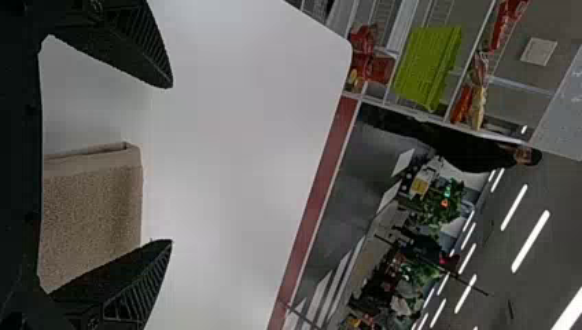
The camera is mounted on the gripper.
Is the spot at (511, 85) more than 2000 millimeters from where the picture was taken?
No
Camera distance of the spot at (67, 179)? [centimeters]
Approximately 18.8 centimeters
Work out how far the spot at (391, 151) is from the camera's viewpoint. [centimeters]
Approximately 538.4 centimeters
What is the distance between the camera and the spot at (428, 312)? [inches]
Approximately 322.3 inches
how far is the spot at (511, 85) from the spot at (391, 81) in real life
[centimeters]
Approximately 59.7 centimeters
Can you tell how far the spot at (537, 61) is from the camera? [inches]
Approximately 62.7 inches
